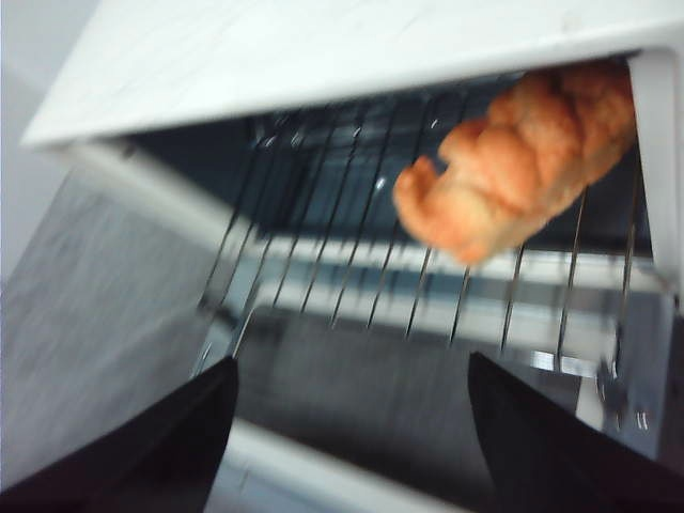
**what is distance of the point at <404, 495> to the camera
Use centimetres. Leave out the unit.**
27.7

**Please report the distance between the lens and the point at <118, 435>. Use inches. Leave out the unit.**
3.3

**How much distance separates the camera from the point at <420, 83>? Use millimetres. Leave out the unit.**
125

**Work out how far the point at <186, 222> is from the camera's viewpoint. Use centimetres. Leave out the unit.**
33.0

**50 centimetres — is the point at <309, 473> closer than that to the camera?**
Yes.

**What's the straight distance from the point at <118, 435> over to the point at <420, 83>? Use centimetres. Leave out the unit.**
10.4

